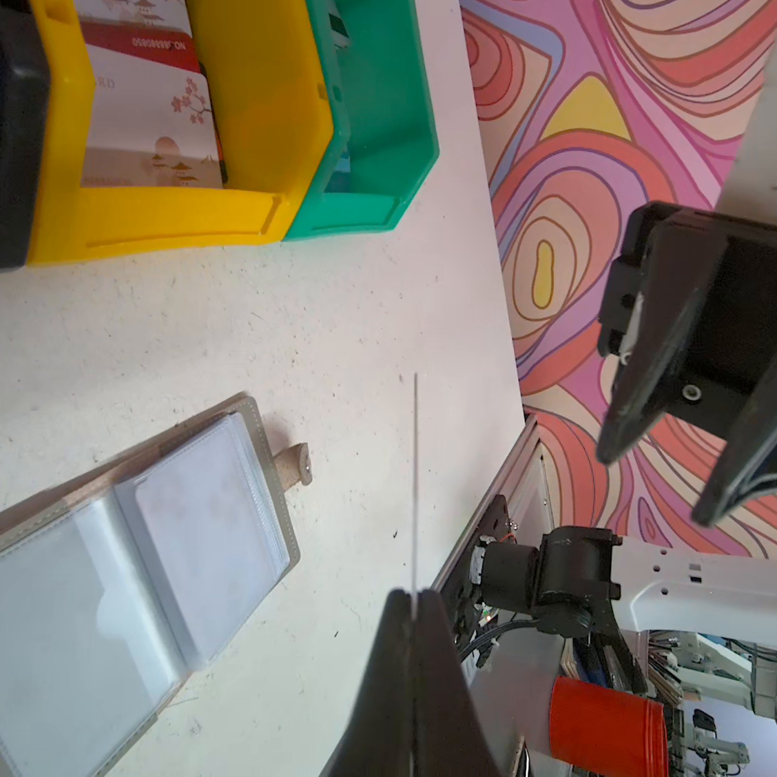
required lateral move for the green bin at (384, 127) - left
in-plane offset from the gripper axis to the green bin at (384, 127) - 1.1 cm to the left and 7.7 cm up
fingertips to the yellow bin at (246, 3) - 25.1 cm
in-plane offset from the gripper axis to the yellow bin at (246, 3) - 7.2 cm to the left and 12.9 cm up
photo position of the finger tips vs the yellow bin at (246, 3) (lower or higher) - lower
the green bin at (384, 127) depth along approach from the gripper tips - 30.0 cm
